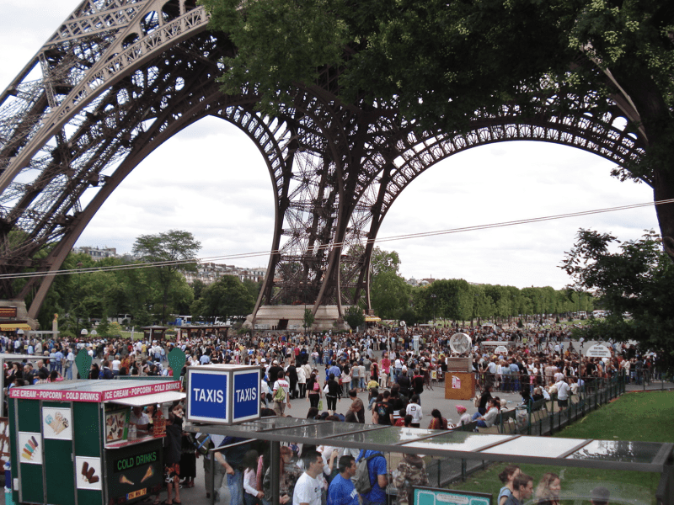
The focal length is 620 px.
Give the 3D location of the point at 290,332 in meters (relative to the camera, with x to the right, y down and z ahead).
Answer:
(-3.54, 6.09, 46.62)

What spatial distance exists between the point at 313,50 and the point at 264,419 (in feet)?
26.8

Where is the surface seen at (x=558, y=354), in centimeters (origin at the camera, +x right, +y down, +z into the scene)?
(1008, 466, 2806)

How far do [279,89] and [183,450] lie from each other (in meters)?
7.64

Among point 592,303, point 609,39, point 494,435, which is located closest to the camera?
point 494,435

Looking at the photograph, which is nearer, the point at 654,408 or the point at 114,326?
the point at 654,408

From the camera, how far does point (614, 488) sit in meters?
4.58

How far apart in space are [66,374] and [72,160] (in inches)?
372

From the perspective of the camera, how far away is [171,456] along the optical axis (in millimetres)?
9438

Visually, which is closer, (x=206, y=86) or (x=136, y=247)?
(x=206, y=86)

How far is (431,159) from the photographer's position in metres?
46.6

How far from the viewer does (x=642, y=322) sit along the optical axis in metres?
11.0

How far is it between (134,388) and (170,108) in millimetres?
22807

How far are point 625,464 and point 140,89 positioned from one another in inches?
1112

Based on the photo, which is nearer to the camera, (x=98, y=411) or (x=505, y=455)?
(x=505, y=455)

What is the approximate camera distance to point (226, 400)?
6594 millimetres

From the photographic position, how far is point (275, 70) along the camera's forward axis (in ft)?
41.5

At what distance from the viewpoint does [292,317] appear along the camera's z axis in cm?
5050

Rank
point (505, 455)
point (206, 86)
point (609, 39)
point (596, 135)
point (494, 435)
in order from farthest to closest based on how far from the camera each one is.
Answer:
1. point (596, 135)
2. point (206, 86)
3. point (609, 39)
4. point (494, 435)
5. point (505, 455)

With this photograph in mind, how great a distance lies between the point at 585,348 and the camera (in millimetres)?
50594

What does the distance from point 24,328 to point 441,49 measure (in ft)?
86.4

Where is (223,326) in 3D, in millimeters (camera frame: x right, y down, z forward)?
(-9252, 6019, 50281)

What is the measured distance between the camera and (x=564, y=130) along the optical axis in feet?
140
